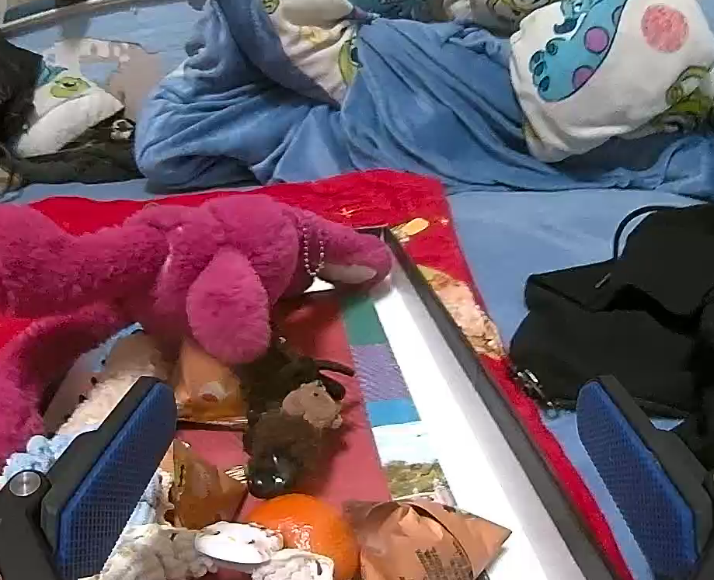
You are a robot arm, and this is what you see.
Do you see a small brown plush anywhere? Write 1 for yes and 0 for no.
1
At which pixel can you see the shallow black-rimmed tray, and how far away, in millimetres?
(478, 380), 199 mm
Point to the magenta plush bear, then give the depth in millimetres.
(193, 273), 188 mm
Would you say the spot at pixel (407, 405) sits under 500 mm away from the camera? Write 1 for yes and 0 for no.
1
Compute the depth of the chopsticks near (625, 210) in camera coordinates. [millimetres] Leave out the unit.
Chopsticks not found
